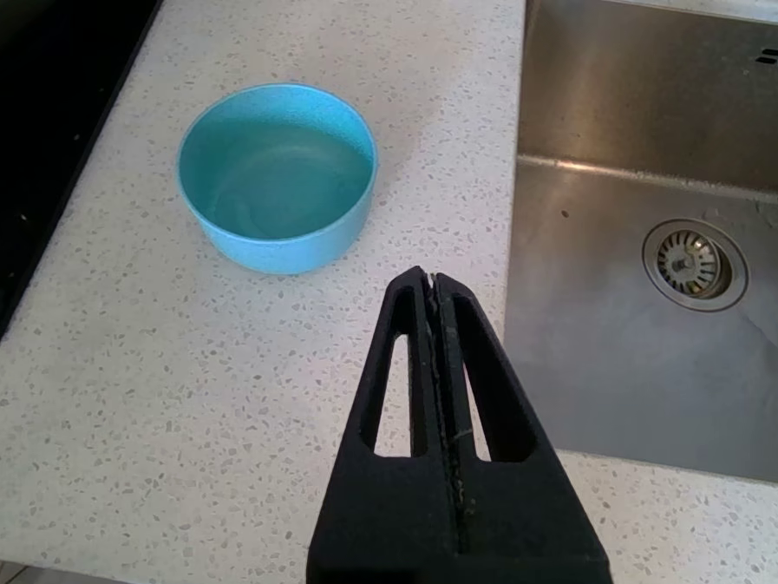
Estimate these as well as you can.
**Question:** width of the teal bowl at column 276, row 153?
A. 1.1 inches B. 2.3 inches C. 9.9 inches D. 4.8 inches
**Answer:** D. 4.8 inches

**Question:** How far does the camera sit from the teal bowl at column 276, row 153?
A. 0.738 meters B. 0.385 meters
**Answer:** B. 0.385 meters

